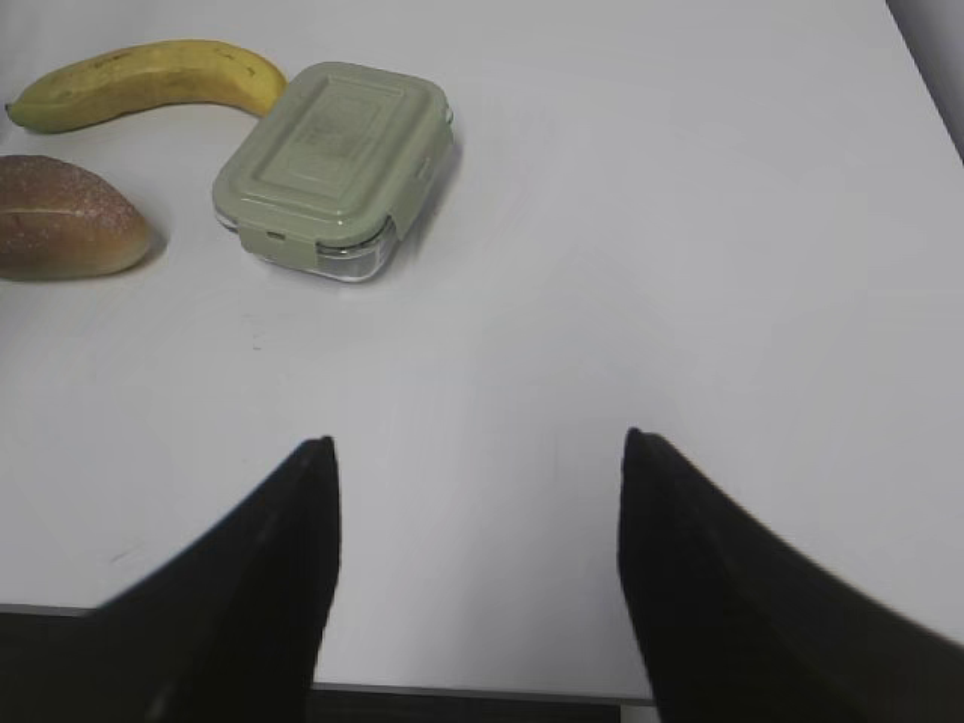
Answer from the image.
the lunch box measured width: 4.3 inches
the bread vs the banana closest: the bread
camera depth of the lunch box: 15.9 inches
